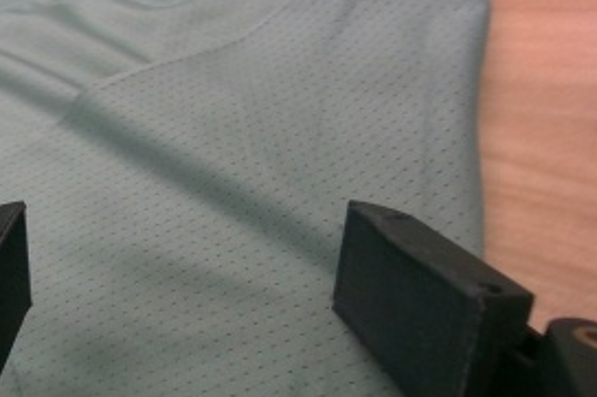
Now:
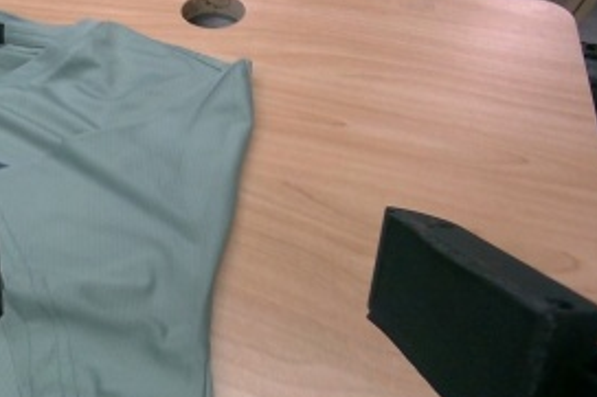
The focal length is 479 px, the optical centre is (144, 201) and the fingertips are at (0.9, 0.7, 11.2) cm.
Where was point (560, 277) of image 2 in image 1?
out of view
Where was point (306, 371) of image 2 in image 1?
out of view
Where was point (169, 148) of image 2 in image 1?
[293, 82]
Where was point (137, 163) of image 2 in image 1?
[226, 120]
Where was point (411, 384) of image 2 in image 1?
out of view
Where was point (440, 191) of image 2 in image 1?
out of view
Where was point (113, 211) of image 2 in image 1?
[174, 222]
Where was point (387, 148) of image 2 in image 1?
out of view
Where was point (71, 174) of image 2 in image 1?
[100, 155]
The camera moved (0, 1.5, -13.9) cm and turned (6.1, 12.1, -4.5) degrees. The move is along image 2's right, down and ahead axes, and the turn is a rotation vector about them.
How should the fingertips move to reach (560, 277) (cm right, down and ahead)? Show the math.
Same point in image 1: out of view, so can't triangulate
Depth ≈ 22.2 cm
Right of the camera ≈ 19.5 cm
Down from the camera ≈ 3.6 cm
From the fingertips = (right, down, depth) - fingertips = (19.5, 3.6, 22.2) - (0.9, 0.7, 11.2) = (18.6, 2.9, 11.0) cm
Would the fingertips close on that exact spot? no
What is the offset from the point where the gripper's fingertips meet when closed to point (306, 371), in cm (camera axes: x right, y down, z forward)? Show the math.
Same point in image 1: out of view, so can't triangulate
Depth ≈ 20.3 cm
Right of the camera = (x - centre x) * depth / focal length = (306 - 144) * 20.3 / 479 = 6.9 cm
Down from the camera = (y - centre y) * depth / focal length = (371 - 201) * 20.3 / 479 = 7.2 cm
From the fingertips = (right, down, depth) - fingertips = (6.9, 7.2, 20.3) - (0.9, 0.7, 11.2) = (6.0, 6.5, 9.1) cm
Would the fingertips close on that exact spot? no
